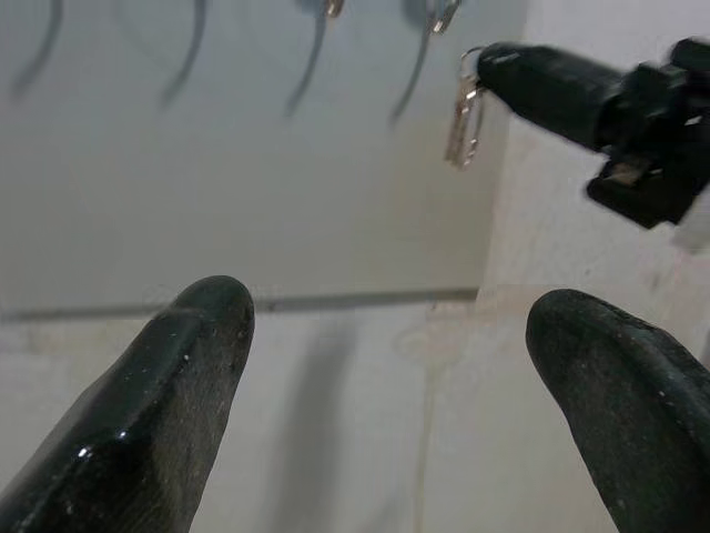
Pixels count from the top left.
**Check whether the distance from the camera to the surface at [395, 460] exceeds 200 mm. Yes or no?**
yes

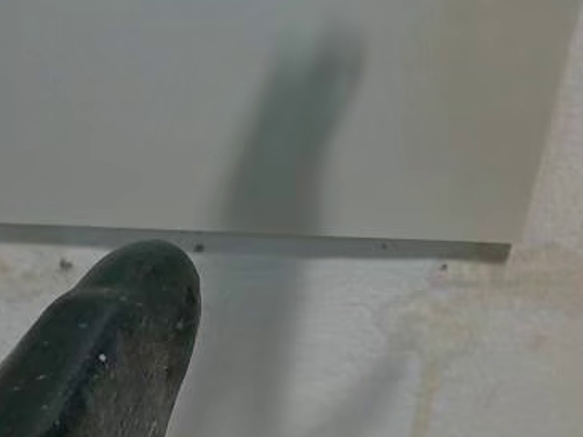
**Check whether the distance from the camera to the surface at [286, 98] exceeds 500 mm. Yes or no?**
no

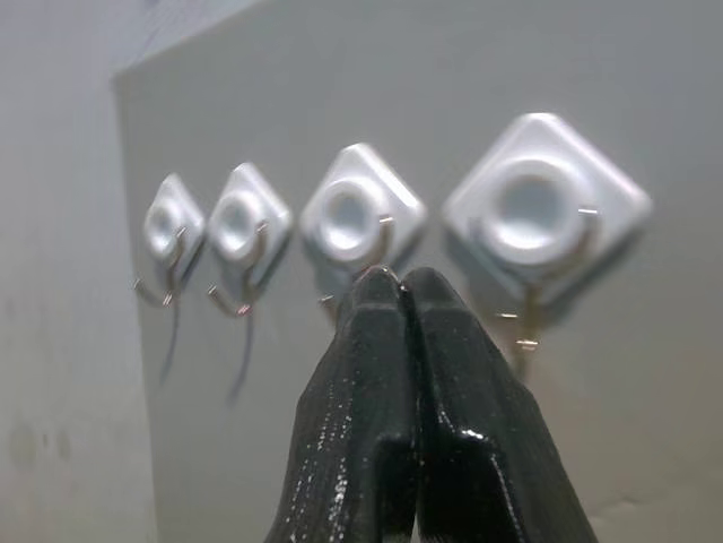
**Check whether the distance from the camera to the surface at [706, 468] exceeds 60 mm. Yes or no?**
yes

